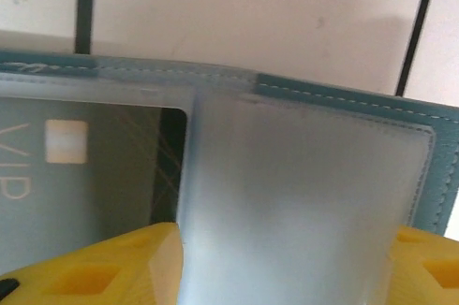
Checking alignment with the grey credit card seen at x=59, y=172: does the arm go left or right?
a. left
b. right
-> a
